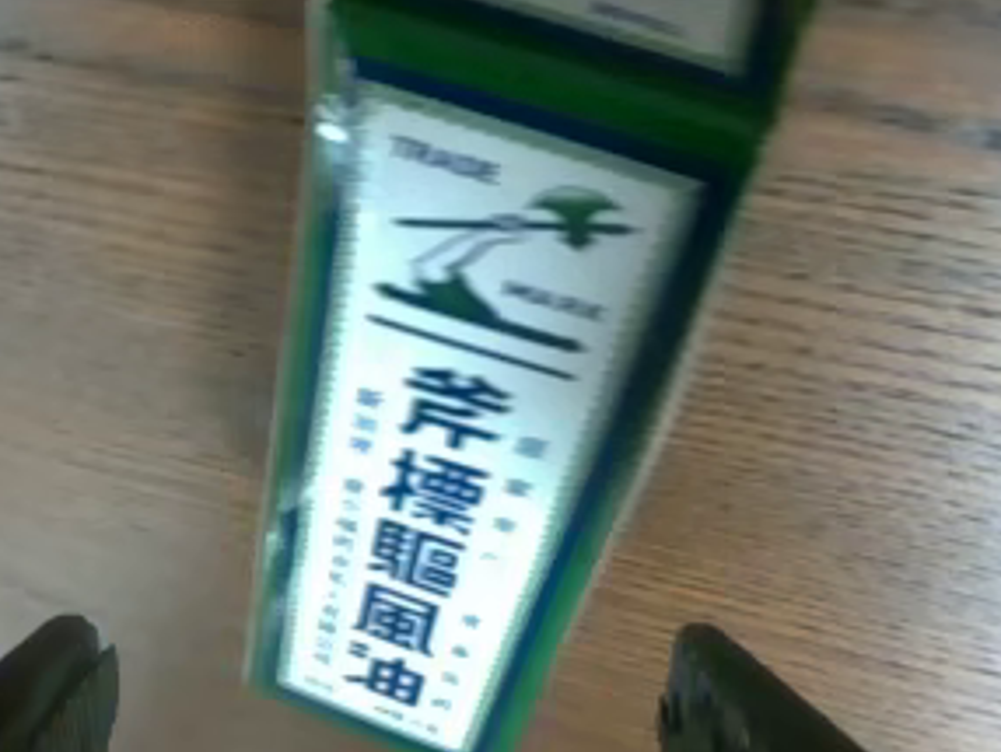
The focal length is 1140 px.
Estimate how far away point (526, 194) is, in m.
0.078
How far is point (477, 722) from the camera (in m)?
0.121
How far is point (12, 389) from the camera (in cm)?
16.4
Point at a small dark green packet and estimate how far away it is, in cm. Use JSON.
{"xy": [547, 57], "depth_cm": 7.4}
